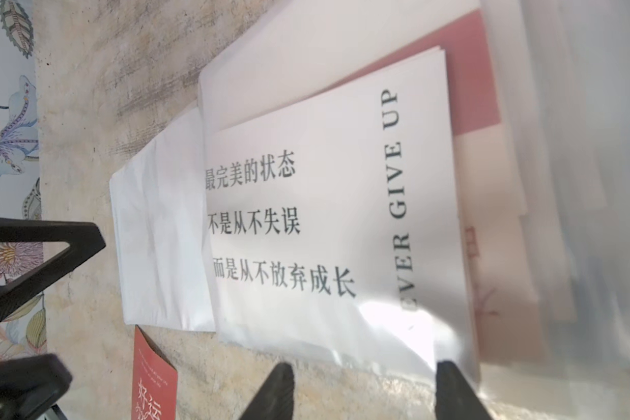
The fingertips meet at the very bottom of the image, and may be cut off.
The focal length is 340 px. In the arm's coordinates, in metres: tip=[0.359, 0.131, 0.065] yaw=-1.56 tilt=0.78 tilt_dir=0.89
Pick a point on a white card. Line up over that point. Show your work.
White card: at (345, 278)
Spot straight below the gripper: (402, 359)
Offset right in the image ≈ -0.022 m
Offset up in the image ≈ 0.022 m
Image right, in the arm's axes = (cos(yaw), sin(yaw)) = (cos(-1.56), sin(-1.56)) = (0.011, -1.000)
Image up, in the arm's axes = (-sin(yaw), cos(yaw)) = (1.000, 0.011)
Move = offset right · image right + offset up · image up = -0.022 · (0.011, -1.000) + 0.022 · (1.000, 0.011) = (0.022, 0.022) m
Target = tip + move = (0.359, 0.131) + (0.022, 0.022) = (0.381, 0.153) m
Distance to move = √(0.022² + 0.022²) = 0.031 m
Already lined up (within 0.02 m)? 0.031 ≥ 0.02, so no
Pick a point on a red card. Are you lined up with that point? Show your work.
Red card: at (155, 376)
Spot straight below the gripper: (402, 359)
Offset right in the image ≈ -0.280 m
Offset up in the image ≈ -0.107 m
Image right, in the arm's axes = (cos(yaw), sin(yaw)) = (cos(-1.56), sin(-1.56)) = (0.011, -1.000)
Image up, in the arm's axes = (-sin(yaw), cos(yaw)) = (1.000, 0.011)
Move = offset right · image right + offset up · image up = -0.280 · (0.011, -1.000) + (-0.107) · (1.000, 0.011) = (-0.110, 0.279) m
Target = tip + move = (0.359, 0.131) + (-0.110, 0.279) = (0.249, 0.410) m
Distance to move = √((-0.110)² + 0.279²) = 0.300 m
Lined up (within 0.02 m)? 0.300 ≥ 0.02, so no
